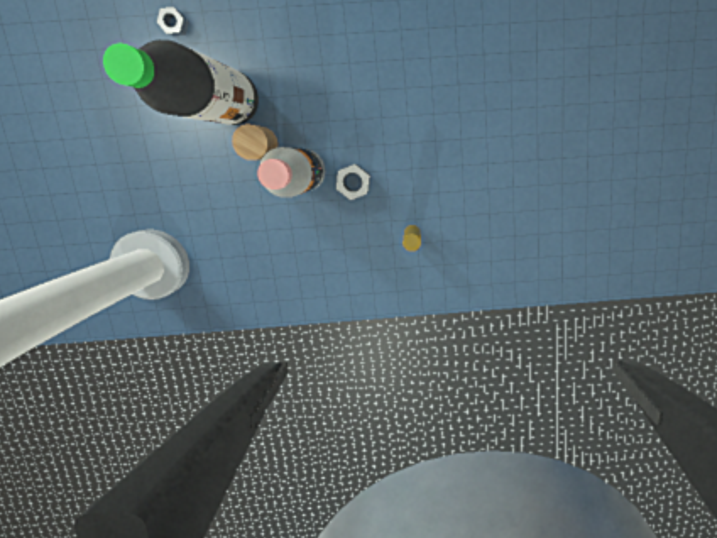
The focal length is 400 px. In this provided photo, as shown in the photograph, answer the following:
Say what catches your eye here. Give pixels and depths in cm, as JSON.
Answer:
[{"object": "bottle", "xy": [291, 171], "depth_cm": 43.3}, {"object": "nut", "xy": [345, 188], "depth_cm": 51.5}, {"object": "cylinder", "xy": [411, 237], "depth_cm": 47.3}]

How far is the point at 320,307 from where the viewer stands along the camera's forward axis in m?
0.584

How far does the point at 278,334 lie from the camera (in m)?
1.291

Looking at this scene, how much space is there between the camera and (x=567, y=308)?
113.9 cm

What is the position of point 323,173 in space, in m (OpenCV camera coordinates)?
(-0.038, -0.122, 0.524)

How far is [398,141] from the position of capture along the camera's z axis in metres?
0.506

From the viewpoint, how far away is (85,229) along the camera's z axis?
1.963 feet

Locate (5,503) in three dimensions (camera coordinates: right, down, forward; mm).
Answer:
(-1101, 748, 1589)

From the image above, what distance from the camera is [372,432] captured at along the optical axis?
1345mm

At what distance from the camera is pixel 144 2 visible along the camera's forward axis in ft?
1.664

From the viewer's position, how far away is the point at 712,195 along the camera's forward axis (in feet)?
1.510
